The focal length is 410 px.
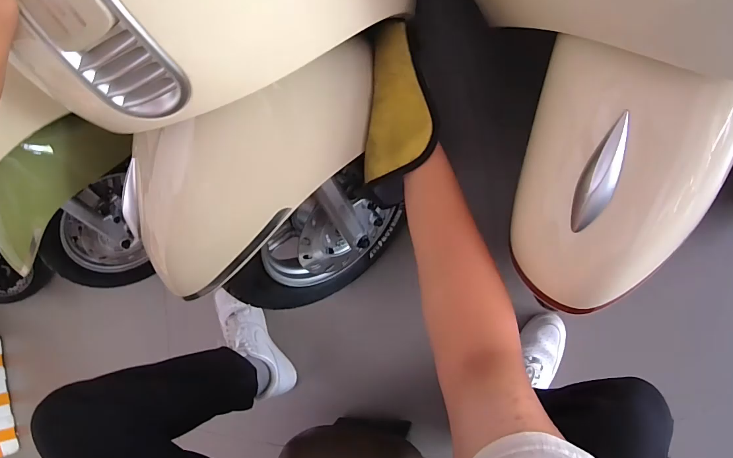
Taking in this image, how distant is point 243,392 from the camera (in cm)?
70.1

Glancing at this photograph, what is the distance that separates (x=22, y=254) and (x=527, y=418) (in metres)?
0.856

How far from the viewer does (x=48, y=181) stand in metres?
0.536

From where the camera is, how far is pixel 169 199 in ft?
1.303

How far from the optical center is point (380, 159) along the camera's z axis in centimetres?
41.9

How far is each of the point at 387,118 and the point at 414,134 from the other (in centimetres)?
3.3

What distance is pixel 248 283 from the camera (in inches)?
21.71

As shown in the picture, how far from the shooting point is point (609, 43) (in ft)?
0.967

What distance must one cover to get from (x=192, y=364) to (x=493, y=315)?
0.562 m

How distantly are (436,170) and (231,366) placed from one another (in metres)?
0.552

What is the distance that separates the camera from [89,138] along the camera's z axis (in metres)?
0.529

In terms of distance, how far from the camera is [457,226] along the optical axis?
39.0 centimetres

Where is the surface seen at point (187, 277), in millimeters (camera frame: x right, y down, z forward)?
(-215, 62, 459)

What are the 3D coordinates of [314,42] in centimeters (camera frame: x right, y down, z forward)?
(-3.5, -14.1, 28.4)

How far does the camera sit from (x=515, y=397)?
30.0 cm

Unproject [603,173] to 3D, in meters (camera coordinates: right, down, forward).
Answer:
(0.191, -0.039, 0.282)
